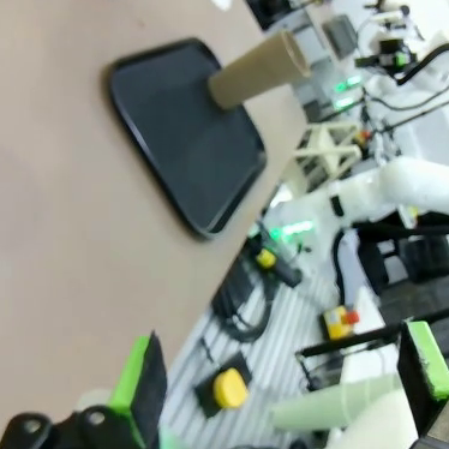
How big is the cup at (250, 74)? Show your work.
True size ≈ 17.1 cm
Endpoints: (211, 95), (300, 50)
Apparent size = √((300 − 211)² + (95 − 50)²) = 100 px
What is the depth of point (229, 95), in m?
0.73
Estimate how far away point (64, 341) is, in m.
0.33
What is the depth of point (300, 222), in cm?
109.2
